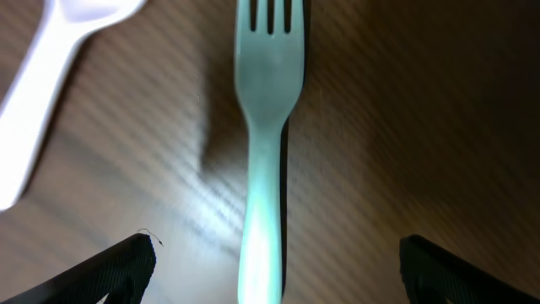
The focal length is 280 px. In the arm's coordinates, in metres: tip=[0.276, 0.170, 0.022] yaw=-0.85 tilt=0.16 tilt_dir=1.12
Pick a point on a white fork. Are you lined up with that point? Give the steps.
White fork: pixel (269, 127)
Spot straight below the gripper: (273, 213)
Offset right in the image ~ -0.002 m
Offset up in the image ~ 0.038 m
Image right, in the arm's axes = (cos(yaw), sin(yaw)) = (cos(-0.85), sin(-0.85)) = (0.660, -0.751)
Image up, in the arm's axes = (-sin(yaw), cos(yaw)) = (0.751, 0.660)
Move = offset right * image right + offset up * image up = -0.002 * (0.660, -0.751) + 0.038 * (0.751, 0.660) = (0.027, 0.027) m
Goal = tip + move = (0.276, 0.170) + (0.027, 0.027) = (0.303, 0.197) m
Distance to move = sqrt(0.027**2 + 0.027**2) = 0.038 m
Lined up (within 0.02 m)? 0.038 >= 0.02, so no
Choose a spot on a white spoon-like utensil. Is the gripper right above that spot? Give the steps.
White spoon-like utensil: pixel (46, 80)
Spot straight below the gripper: (273, 213)
Offset right in the image ~ -0.093 m
Offset up in the image ~ 0.054 m
Image right, in the arm's axes = (cos(yaw), sin(yaw)) = (cos(-0.85), sin(-0.85)) = (0.660, -0.751)
Image up, in the arm's axes = (-sin(yaw), cos(yaw)) = (0.751, 0.660)
Move = offset right * image right + offset up * image up = -0.093 * (0.660, -0.751) + 0.054 * (0.751, 0.660) = (-0.021, 0.105) m
Goal = tip + move = (0.276, 0.170) + (-0.021, 0.105) = (0.255, 0.275) m
Distance to move = sqrt((-0.021)**2 + 0.105**2) = 0.107 m
Lined up (within 0.02 m)? 0.107 >= 0.02, so no
